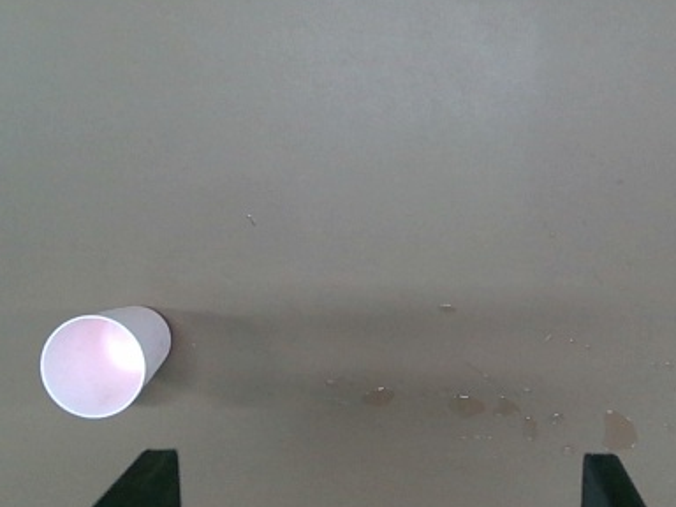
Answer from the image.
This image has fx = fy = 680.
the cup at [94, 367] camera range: 0.585 meters
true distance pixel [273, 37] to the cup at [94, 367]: 0.304 meters
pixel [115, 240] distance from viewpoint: 0.602 meters
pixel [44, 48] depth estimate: 0.584 meters
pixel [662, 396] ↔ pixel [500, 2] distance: 0.362 meters
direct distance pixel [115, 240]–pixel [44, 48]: 0.167 meters
